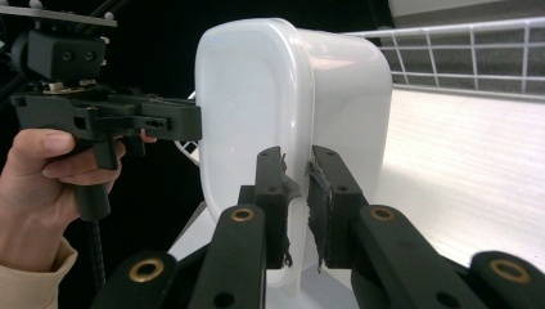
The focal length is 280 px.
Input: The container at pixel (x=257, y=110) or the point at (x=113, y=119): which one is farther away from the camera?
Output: the point at (x=113, y=119)
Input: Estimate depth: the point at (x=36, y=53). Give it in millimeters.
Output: 188 millimeters
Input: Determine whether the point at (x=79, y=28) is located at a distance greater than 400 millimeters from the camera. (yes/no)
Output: no
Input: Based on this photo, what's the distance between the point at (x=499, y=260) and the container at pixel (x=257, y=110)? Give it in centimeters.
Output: 11.9 centimeters
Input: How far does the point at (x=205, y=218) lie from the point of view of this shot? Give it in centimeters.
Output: 57.6 centimeters
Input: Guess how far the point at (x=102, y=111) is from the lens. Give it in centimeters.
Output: 17.7 centimeters
